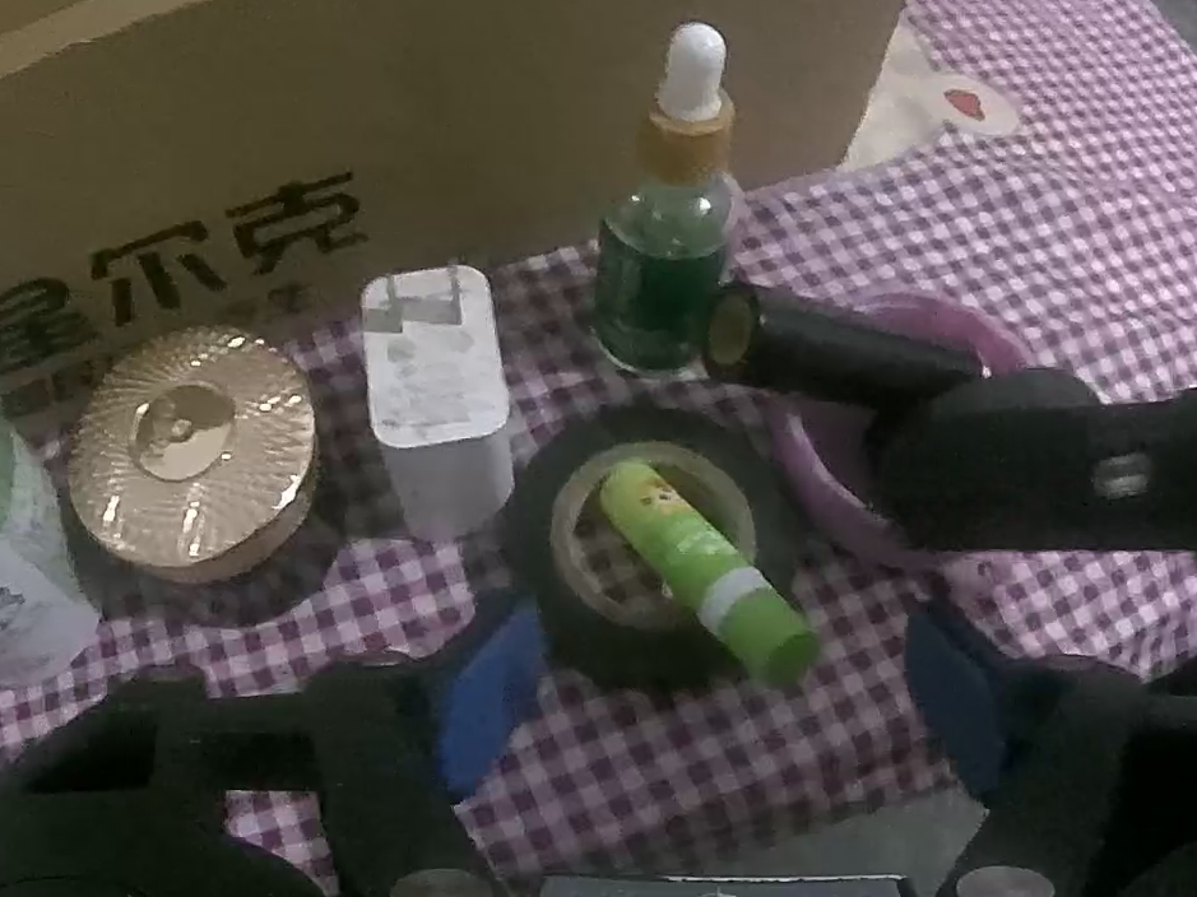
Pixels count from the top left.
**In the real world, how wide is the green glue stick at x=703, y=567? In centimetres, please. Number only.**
1.7

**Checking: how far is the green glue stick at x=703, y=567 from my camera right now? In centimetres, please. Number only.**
19.1

